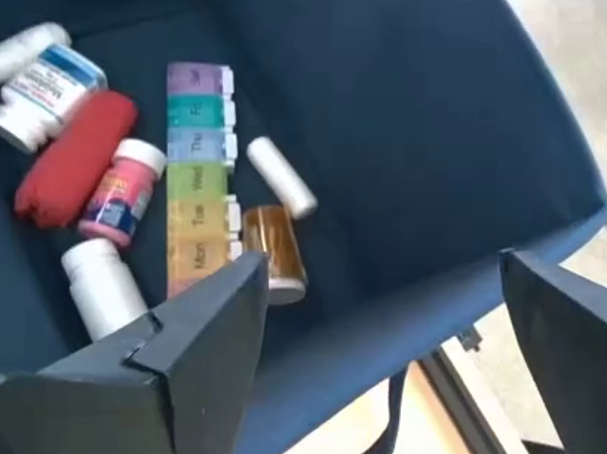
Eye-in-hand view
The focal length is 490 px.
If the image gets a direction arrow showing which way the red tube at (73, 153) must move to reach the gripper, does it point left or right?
right
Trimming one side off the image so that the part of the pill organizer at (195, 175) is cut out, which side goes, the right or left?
left
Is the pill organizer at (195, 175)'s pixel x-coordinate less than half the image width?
yes
